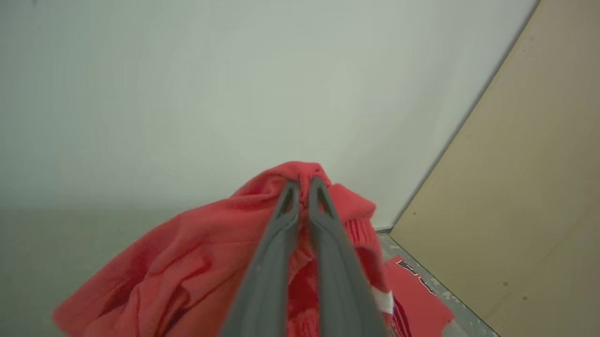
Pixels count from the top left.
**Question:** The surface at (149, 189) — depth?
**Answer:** 0.514 meters

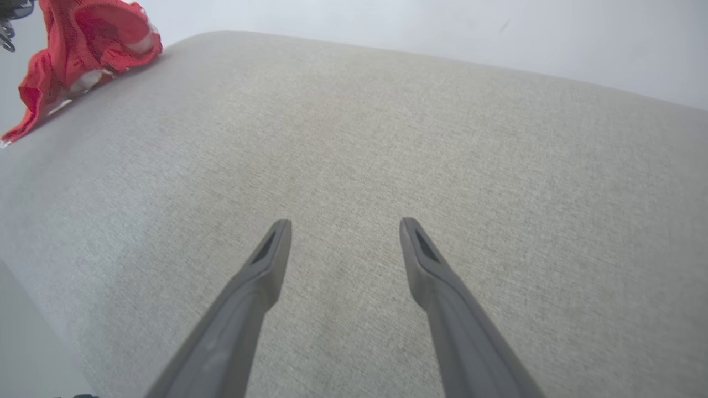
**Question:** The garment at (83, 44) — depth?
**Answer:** 0.375 meters

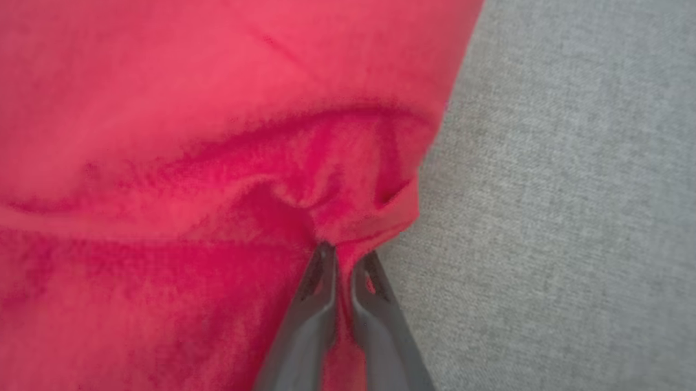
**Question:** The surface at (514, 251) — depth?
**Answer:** 0.103 meters

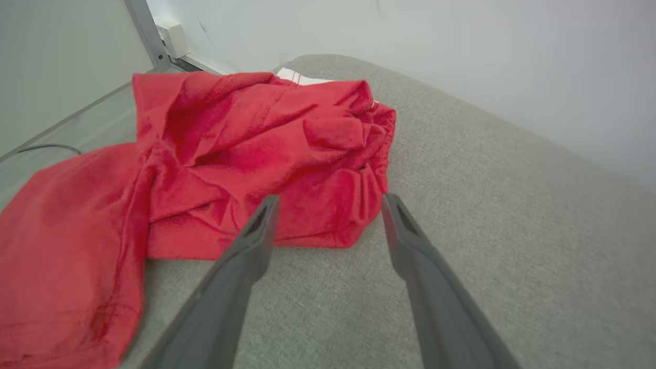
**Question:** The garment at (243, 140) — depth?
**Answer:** 0.161 meters

